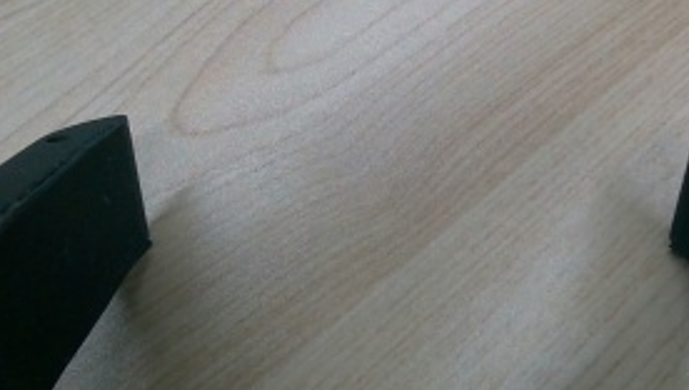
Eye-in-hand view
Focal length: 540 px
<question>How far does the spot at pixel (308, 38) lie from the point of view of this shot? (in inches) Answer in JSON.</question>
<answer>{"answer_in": 4.5}</answer>
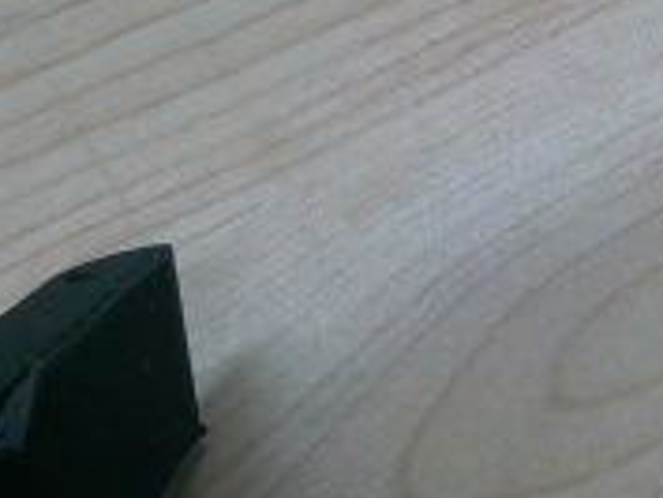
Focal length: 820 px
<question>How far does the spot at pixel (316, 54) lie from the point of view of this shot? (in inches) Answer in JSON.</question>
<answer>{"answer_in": 5.2}</answer>
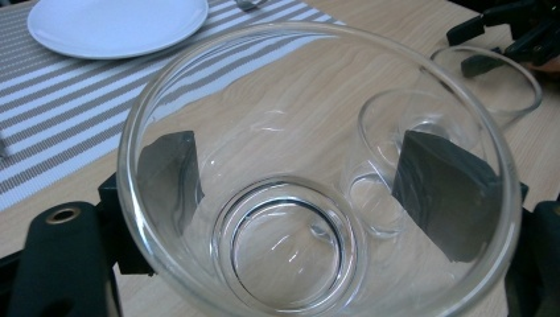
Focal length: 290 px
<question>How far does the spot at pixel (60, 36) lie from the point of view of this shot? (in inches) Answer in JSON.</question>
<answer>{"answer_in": 12.7}</answer>
